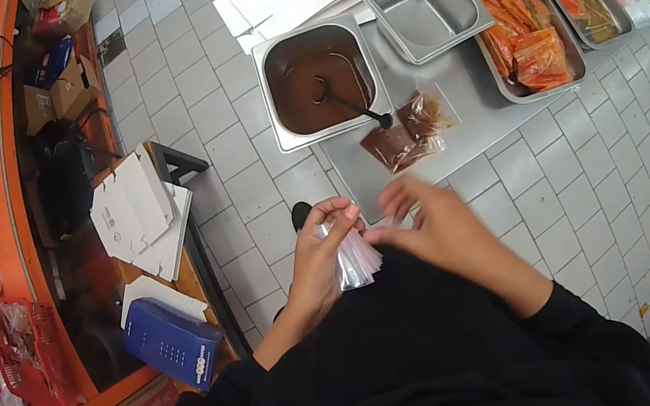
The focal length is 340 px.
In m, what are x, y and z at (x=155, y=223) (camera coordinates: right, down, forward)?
(-0.532, 0.071, 0.978)

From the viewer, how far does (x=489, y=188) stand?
4.147 feet

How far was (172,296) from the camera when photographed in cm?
98.5

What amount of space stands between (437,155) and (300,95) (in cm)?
24.1

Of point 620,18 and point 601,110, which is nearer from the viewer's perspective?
point 620,18

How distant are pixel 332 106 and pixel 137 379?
1062 millimetres

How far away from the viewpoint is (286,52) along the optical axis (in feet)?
1.740

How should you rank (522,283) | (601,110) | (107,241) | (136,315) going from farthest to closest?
1. (601,110)
2. (107,241)
3. (136,315)
4. (522,283)

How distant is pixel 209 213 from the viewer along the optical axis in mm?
1459

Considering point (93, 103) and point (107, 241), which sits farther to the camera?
point (93, 103)

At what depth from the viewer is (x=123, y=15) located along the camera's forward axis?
157.3 cm

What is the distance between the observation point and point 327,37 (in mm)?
525

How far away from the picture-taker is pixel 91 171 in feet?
3.993

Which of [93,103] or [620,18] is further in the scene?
[93,103]

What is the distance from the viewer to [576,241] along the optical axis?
48.81 inches

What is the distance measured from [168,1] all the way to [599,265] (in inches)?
104.69

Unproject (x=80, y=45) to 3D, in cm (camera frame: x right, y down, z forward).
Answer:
(-142.6, -84.9, 142.2)

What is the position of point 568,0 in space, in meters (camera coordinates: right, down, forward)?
(0.505, -0.418, 0.483)

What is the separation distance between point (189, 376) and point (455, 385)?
37.34 inches

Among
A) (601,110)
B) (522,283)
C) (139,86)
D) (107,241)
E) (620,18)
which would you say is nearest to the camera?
(522,283)

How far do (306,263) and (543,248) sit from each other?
1.311m

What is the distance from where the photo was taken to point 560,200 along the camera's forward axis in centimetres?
125.8

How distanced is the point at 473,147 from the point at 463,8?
24.2 centimetres
